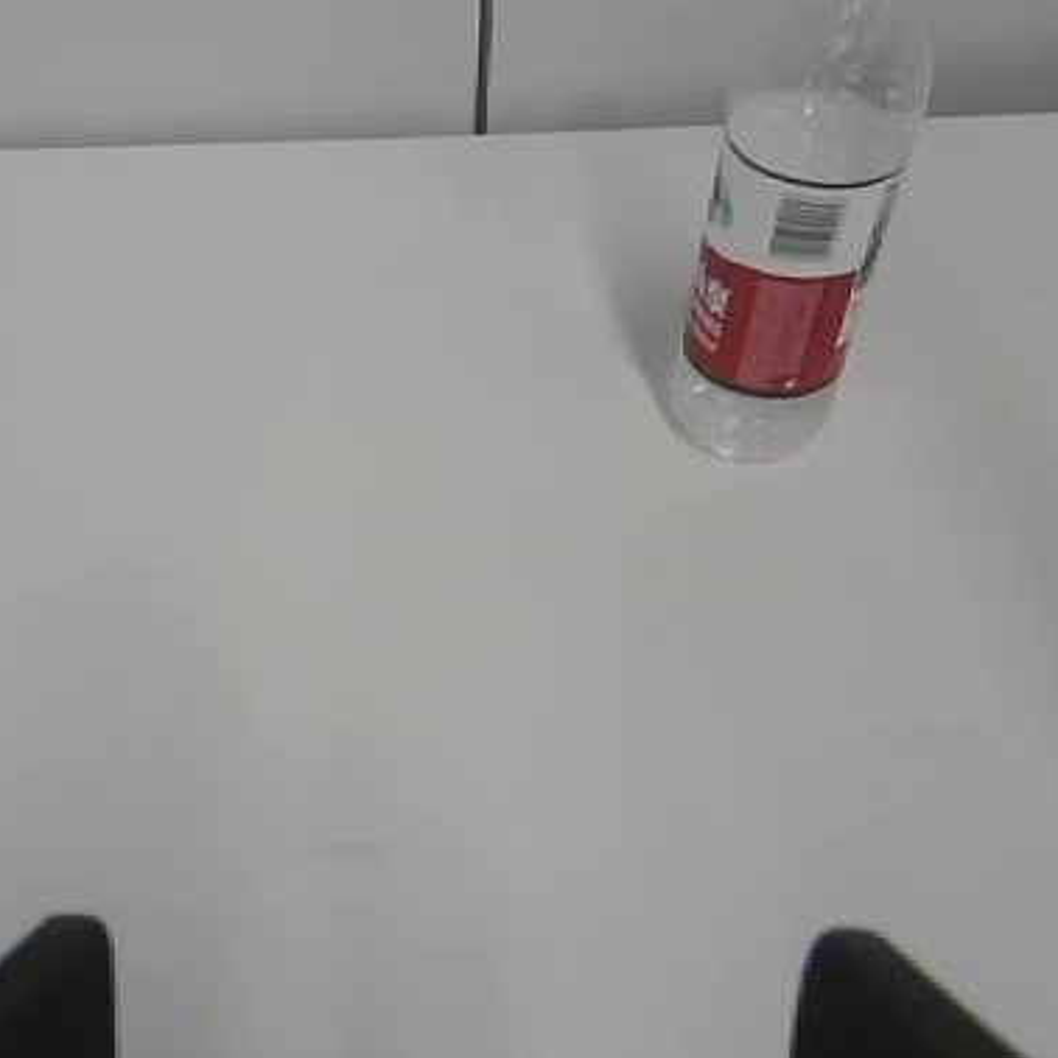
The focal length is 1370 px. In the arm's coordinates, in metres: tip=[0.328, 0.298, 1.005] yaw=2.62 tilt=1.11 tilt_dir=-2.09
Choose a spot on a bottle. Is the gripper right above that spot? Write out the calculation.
Bottle: pixel (818, 135)
Spot straight below the gripper: below the picture
Gap right in the picture: about 0.113 m
Gap up in the picture: about 0.354 m
Picture right, in the arm's axes = (cos(yaw), sin(yaw)) = (cos(2.62), sin(2.62)) = (-0.867, 0.498)
Picture up, in the arm's axes = (-sin(yaw), cos(yaw)) = (-0.498, -0.867)
Move = gap right * picture right + gap up * picture up = 0.113 * (-0.867, 0.498) + 0.354 * (-0.498, -0.867) = (-0.274, -0.251) m
New position = tip + move = (0.328, 0.298) + (-0.274, -0.251) = (0.054, 0.047) m
Length of the move = sqrt((-0.274)^2 + (-0.251)^2) = 0.372 m
Lined up (within 0.02 m)? 0.372 >= 0.02, so no
